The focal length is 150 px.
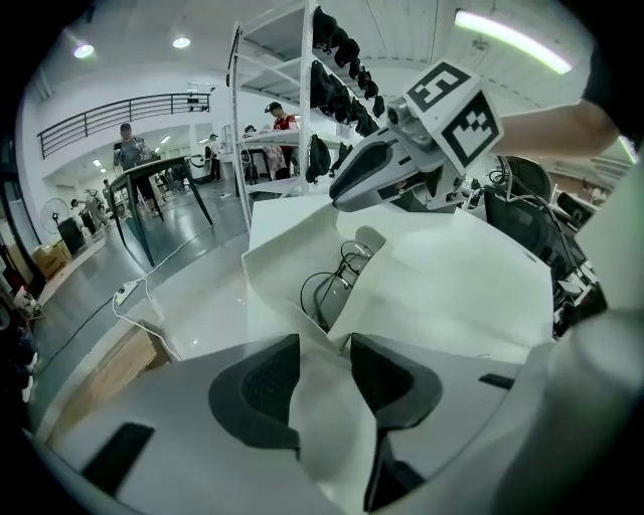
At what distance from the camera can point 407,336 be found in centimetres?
12.1

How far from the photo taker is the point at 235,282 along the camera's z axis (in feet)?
4.034

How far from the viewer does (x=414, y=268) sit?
20.0 cm

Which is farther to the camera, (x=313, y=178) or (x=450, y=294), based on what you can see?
(x=313, y=178)

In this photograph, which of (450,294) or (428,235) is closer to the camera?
(450,294)

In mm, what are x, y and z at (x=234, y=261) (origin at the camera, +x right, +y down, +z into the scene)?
(-827, 9, 1264)

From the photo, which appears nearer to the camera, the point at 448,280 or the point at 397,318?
the point at 397,318

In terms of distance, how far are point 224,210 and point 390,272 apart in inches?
84.63

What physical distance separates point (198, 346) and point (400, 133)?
1.324m

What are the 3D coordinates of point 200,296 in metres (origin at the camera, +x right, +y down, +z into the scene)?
(-1.041, 0.301, 1.040)

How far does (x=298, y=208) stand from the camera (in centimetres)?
36.9

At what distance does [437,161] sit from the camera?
0.317 feet

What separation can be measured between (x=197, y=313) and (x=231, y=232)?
2.439 feet

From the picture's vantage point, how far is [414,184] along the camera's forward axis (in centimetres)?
14.0

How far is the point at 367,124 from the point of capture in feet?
4.035

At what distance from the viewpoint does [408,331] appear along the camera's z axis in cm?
12.5

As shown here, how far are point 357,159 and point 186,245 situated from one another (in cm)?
153.6
